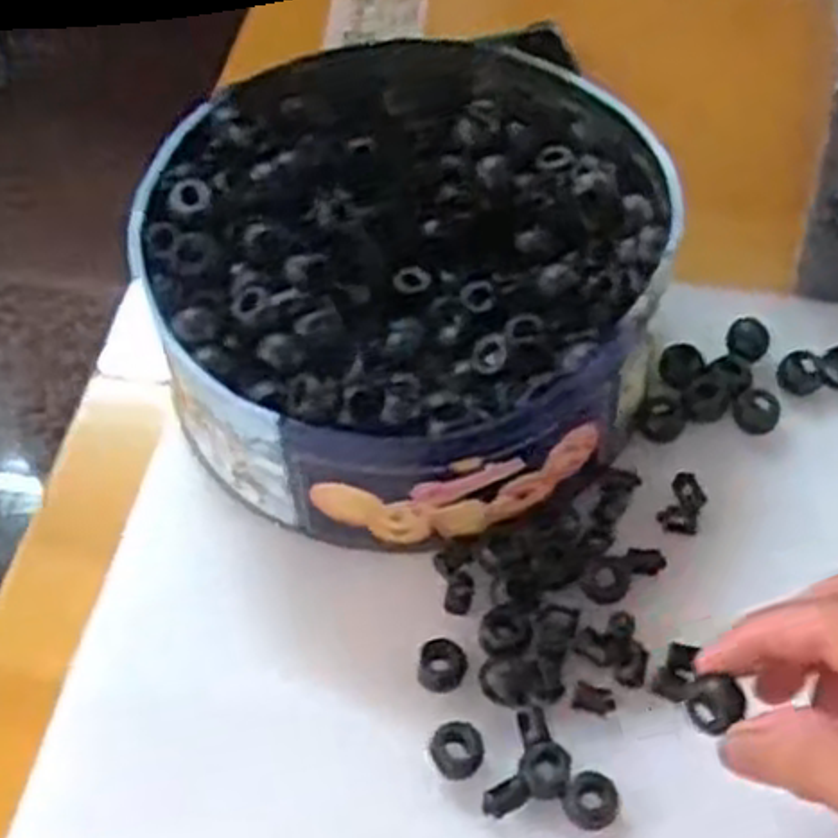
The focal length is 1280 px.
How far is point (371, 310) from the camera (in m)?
0.445
